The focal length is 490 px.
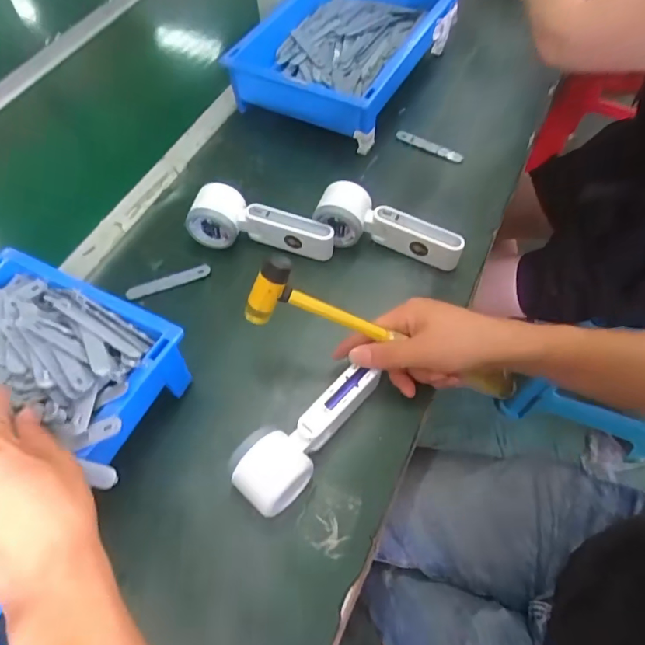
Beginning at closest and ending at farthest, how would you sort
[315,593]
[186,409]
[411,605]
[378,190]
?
[315,593] < [186,409] < [411,605] < [378,190]

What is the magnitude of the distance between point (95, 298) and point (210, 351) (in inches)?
4.71

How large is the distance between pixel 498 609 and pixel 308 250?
0.418 meters

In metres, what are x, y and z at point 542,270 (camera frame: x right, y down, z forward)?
(0.363, -0.087, 0.816)

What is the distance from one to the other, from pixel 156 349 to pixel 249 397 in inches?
4.26

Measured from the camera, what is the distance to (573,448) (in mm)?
1176

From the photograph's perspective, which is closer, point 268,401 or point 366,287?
point 268,401

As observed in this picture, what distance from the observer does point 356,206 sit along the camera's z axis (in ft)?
1.855

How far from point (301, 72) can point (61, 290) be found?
1.528 feet

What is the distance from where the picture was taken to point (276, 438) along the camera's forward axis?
41.7cm

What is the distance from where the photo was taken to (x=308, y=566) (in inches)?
16.16

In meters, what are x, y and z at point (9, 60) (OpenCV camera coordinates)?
(-0.789, -0.661, 1.245)

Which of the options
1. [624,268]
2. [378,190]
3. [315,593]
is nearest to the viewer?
[315,593]

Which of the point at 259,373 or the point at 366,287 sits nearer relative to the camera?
the point at 259,373

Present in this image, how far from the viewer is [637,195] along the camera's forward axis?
2.375 ft

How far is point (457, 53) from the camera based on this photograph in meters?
0.810

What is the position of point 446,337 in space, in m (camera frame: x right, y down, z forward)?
(0.109, 0.013, 0.434)

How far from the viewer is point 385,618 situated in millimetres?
533

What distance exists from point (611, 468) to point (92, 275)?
117.8 centimetres

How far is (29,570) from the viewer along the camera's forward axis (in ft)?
0.887

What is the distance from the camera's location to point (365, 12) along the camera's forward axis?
30.73 inches

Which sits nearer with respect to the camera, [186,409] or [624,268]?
[186,409]

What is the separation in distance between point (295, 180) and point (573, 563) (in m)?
0.542
